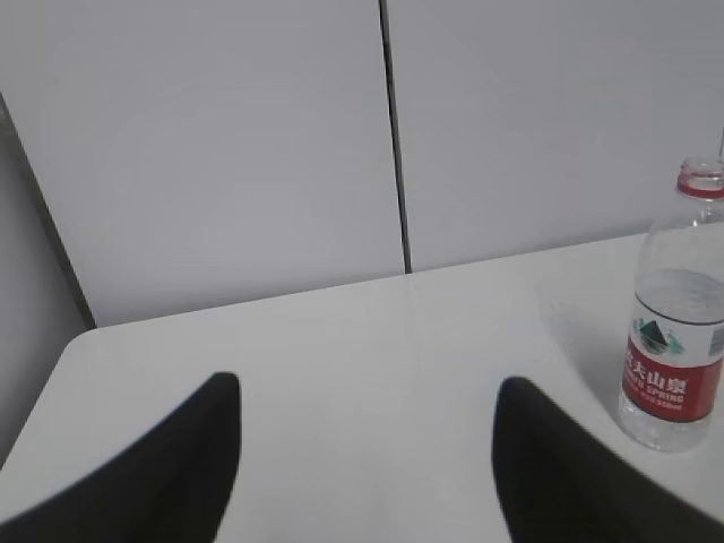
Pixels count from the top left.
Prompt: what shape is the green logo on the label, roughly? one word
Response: triangle

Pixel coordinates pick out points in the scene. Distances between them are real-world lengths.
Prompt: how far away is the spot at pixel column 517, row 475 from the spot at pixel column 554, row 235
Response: Approximately 62.1 centimeters

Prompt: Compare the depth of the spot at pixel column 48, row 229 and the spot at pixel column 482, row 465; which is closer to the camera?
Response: The spot at pixel column 482, row 465

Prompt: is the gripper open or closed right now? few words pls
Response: open

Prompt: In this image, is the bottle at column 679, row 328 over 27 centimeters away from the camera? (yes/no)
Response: Yes

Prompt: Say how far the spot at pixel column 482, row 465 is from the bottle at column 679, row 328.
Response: Approximately 17.0 centimeters

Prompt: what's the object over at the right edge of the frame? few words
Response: plastic water bottle

